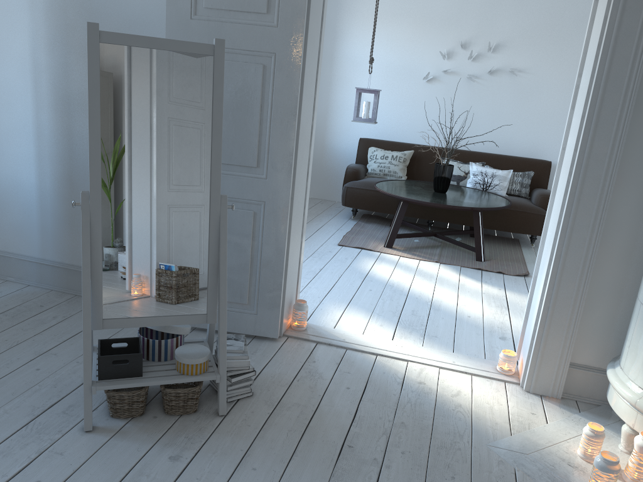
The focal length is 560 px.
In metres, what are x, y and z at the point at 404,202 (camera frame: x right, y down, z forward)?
(0.75, -0.45, 5.08)

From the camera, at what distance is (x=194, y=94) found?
2139mm

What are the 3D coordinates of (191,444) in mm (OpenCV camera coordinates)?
(-499, 739, 2133)

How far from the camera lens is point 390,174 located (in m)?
6.21

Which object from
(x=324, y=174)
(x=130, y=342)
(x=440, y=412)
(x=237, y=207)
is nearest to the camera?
(x=130, y=342)

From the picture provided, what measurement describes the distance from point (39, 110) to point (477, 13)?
473 centimetres

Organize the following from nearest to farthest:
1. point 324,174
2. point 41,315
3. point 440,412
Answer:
point 440,412
point 41,315
point 324,174

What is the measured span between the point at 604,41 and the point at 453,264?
2665mm

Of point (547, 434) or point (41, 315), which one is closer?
point (547, 434)

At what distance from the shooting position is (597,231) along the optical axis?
8.25ft

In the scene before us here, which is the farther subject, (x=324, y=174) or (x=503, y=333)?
(x=324, y=174)

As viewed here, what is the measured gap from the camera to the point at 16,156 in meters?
3.28

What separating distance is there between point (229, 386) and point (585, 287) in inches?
66.4

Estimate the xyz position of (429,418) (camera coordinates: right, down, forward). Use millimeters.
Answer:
(479, 741, 2460)

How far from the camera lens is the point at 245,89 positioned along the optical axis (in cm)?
269

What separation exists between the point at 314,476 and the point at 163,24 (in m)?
2.29

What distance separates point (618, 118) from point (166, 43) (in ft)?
6.17

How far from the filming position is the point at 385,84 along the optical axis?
21.2ft

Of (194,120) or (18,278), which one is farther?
(18,278)

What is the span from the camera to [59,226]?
131 inches

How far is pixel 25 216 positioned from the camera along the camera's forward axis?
133 inches

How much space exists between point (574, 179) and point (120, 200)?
6.36 feet

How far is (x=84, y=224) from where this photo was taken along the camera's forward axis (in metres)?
2.08
